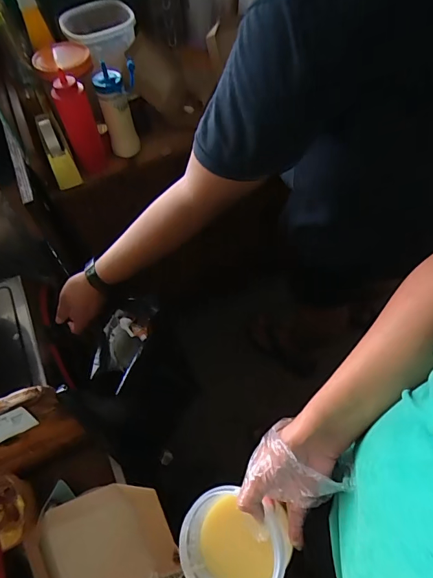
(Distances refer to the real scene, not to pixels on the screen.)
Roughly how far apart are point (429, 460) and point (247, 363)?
50.13 inches

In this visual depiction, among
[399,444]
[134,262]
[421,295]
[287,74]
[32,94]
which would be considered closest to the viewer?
[399,444]

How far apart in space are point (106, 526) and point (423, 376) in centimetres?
44.1

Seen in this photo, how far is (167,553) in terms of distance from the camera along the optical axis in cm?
53.3

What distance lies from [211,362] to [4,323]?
854 mm

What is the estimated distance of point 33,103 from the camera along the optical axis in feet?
3.232

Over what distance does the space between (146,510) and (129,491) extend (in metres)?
0.037

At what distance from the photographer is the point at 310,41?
0.456 m

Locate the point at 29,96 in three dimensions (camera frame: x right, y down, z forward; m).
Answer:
(-0.460, -0.471, 0.984)

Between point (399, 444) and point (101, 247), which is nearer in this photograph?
point (399, 444)

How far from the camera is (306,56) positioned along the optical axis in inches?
18.66

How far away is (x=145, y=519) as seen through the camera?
533 mm

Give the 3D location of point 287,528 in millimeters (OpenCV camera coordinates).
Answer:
(85, 289, 485)

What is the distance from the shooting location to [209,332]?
1.503 metres

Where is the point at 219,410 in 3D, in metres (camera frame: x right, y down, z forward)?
(0.009, 0.453, 1.494)

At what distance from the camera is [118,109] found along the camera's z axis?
0.910 meters

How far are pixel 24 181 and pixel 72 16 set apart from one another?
55.8cm

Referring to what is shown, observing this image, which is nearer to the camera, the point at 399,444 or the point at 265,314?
the point at 399,444

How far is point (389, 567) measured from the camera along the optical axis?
0.286 metres

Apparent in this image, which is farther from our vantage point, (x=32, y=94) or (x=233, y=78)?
(x=32, y=94)

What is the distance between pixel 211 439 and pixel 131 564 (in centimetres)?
96.0

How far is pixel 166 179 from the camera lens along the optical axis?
1.039m

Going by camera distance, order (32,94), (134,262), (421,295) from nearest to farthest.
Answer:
(421,295) → (134,262) → (32,94)
